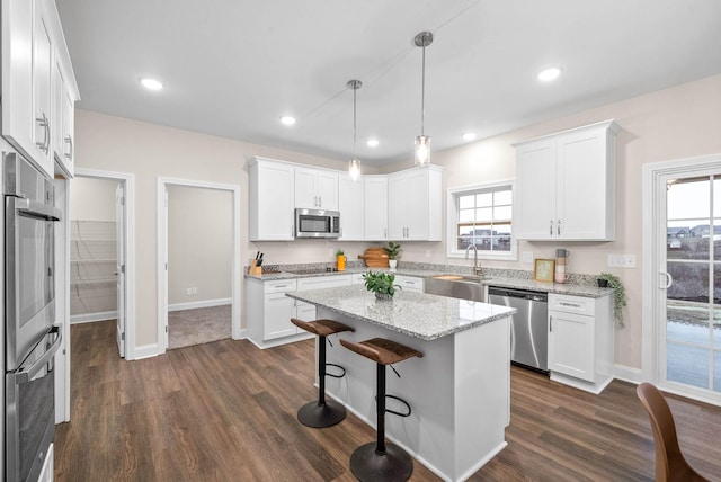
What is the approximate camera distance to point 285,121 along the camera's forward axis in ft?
12.5

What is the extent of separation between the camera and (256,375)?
335cm

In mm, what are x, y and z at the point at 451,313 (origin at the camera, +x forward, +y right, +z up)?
(2121, 582, -466)

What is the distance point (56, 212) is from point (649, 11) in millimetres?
3389

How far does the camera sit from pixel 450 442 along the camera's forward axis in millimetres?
1884

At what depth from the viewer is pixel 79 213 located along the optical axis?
537 centimetres

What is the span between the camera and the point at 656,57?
2.49 meters

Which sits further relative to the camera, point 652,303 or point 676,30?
point 652,303

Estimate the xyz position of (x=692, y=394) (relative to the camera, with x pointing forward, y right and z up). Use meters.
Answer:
(2.88, 2.89, -1.34)

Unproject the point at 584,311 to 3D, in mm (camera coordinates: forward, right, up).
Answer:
(3002, 2032, -640)

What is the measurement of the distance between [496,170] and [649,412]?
3.54 meters

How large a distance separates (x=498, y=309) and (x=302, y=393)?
1.87 meters

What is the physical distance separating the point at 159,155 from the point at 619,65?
4641mm

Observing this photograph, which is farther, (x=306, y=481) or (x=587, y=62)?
(x=587, y=62)

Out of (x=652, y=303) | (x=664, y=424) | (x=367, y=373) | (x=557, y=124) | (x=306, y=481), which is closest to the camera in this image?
(x=664, y=424)

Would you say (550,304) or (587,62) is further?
(550,304)

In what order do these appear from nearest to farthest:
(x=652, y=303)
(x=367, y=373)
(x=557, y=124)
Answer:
(x=367, y=373) < (x=652, y=303) < (x=557, y=124)

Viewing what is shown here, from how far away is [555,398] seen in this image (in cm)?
286

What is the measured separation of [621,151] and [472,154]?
1.68 m

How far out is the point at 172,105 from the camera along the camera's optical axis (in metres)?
3.35

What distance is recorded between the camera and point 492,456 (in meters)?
2.09

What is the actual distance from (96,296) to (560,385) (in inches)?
264

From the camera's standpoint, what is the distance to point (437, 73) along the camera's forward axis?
273cm
